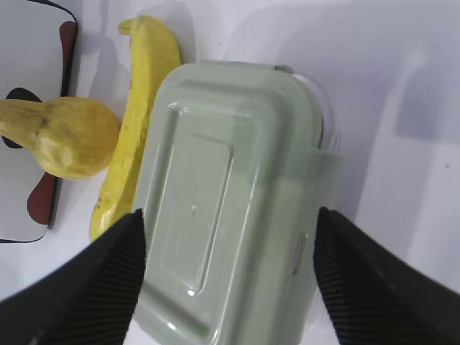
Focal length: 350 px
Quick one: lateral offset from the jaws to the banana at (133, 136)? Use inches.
2.5 left

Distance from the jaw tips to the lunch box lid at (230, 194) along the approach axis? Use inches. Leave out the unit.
1.5

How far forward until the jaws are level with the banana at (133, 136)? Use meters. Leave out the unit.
0.132

